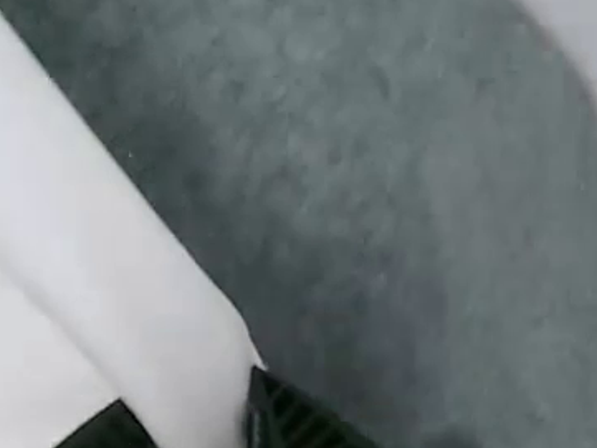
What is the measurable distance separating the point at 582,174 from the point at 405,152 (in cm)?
11.4

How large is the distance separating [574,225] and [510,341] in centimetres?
7.5

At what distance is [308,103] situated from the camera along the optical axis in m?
0.31

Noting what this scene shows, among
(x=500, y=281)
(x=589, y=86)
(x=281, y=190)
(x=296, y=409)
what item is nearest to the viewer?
(x=296, y=409)

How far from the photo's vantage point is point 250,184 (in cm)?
28.9

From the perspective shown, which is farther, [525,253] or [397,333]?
[525,253]

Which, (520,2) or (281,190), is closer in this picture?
(281,190)

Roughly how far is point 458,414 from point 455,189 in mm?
100

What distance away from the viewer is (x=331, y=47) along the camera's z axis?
0.32m

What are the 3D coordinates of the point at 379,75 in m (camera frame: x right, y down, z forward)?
(0.035, -0.064, 0.328)

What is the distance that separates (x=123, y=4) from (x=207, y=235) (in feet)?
0.29

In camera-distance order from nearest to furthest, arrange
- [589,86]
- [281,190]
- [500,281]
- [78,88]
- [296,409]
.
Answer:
[296,409], [78,88], [281,190], [500,281], [589,86]

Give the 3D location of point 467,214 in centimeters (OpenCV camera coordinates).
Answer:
(7.7, -0.4, 34.3)

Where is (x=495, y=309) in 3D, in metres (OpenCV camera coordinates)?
(0.090, 0.040, 0.343)

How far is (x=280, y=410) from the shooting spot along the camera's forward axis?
119 mm

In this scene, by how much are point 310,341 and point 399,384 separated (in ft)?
0.15

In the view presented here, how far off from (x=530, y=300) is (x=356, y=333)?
0.332 ft

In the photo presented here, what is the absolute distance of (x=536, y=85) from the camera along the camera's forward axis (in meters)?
0.38

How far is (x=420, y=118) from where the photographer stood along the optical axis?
0.34 m

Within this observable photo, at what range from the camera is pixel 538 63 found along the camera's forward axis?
0.38 meters

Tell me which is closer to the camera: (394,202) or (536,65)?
(394,202)

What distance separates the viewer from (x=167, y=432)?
0.12 meters

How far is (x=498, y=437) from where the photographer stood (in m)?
0.33
